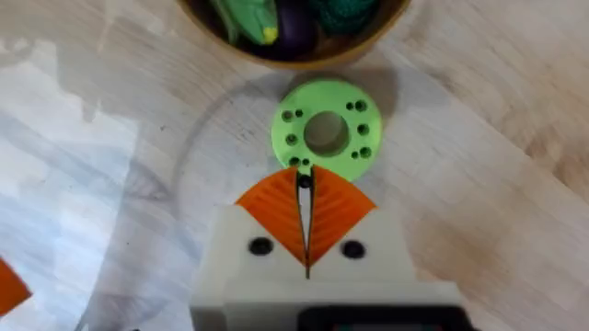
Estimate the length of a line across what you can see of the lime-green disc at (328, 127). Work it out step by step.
Real size ≈ 8.6 cm
Edge pixels: (275, 119), (381, 136)
Size in pixels = sqrt((381 - 275)^2 + (136 - 119)^2) = 107 px
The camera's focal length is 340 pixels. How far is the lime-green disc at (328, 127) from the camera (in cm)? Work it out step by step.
Depth = focal length * real size / size in pixels = 340 * 8.6 / 107 = 27.3 cm
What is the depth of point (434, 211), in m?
0.308
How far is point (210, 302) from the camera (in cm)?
11.1
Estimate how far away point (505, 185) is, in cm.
30.6
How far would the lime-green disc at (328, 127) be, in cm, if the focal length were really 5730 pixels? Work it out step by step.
Depth = focal length * real size / size in pixels = 5730 * 8.6 / 107 = 460.5 cm
